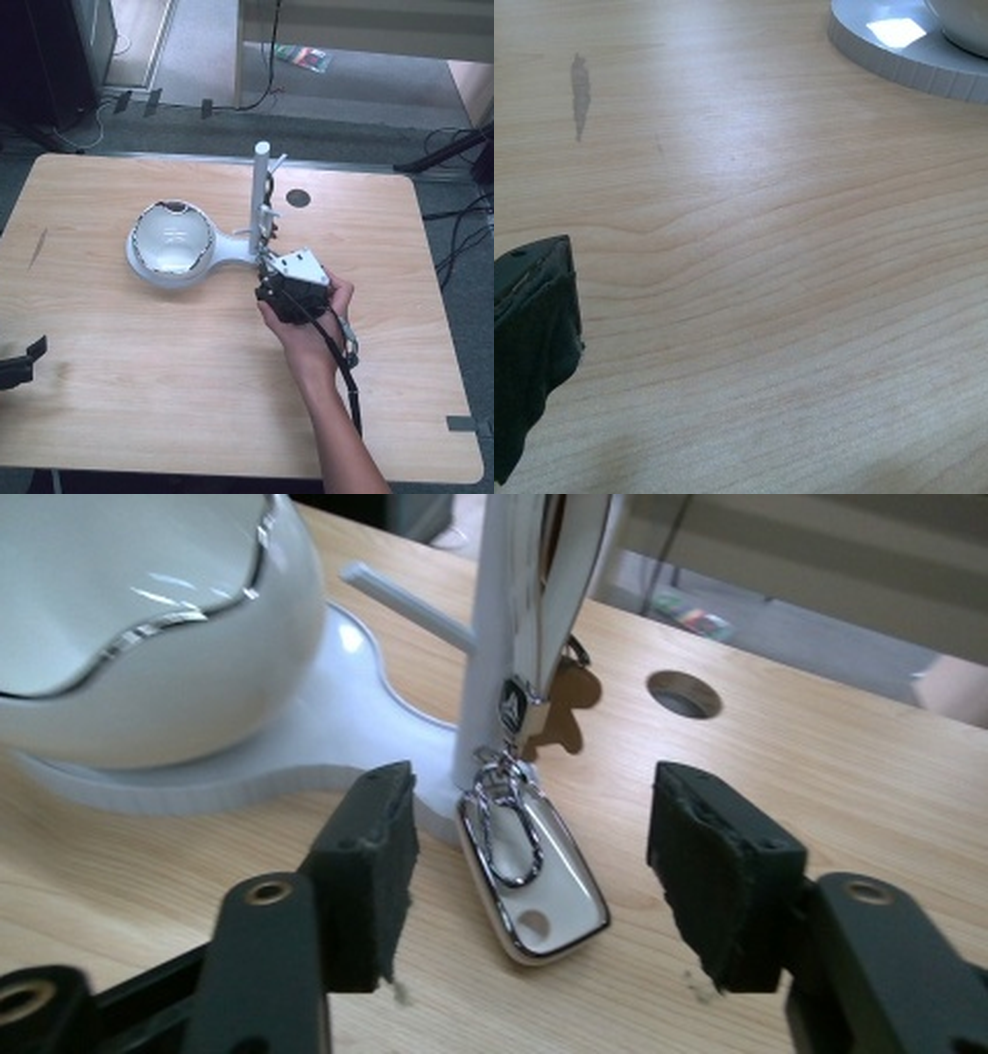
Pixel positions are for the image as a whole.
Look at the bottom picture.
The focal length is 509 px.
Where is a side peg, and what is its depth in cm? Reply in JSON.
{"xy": [402, 604], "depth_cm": 14.7}
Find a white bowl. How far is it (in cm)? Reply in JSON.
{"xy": [129, 600], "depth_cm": 21.5}
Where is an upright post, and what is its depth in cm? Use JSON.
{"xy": [501, 634], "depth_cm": 16.5}
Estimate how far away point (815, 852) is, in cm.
24.5
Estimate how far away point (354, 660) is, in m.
0.267
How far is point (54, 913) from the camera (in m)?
0.168
